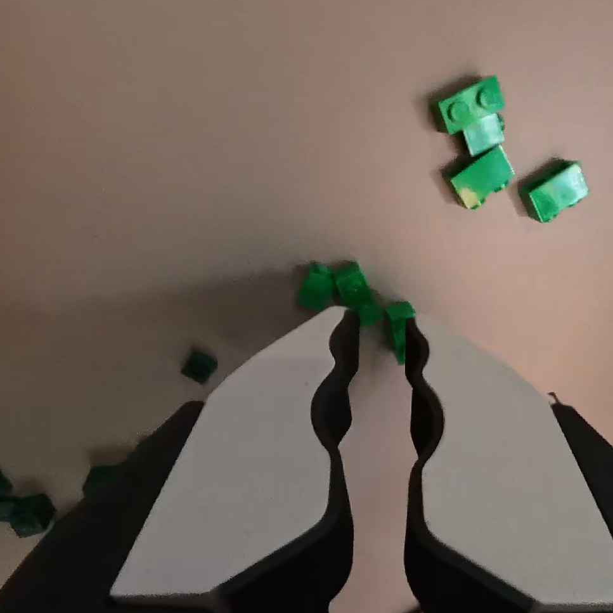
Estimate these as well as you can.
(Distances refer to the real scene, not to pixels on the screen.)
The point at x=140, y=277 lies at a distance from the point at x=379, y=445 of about 9.3 centimetres.
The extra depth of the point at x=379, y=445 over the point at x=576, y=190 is 3.5 centimetres.
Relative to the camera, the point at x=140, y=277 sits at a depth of 15.1 centimetres.
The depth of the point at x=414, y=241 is 15.0 centimetres.
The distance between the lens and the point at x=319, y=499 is 7.3 centimetres.
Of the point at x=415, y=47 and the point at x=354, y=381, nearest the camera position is the point at x=415, y=47.
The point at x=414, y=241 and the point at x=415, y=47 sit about 4.9 centimetres from each other.
